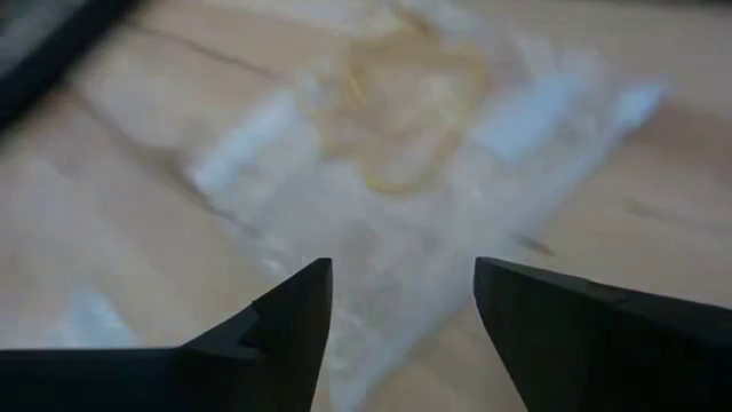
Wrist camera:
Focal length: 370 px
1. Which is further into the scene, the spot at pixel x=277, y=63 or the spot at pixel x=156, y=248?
spot at pixel x=277, y=63
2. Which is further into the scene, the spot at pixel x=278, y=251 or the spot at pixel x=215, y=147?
spot at pixel x=215, y=147
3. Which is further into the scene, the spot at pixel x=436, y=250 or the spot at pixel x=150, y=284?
spot at pixel x=150, y=284
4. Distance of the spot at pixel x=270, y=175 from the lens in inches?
7.5
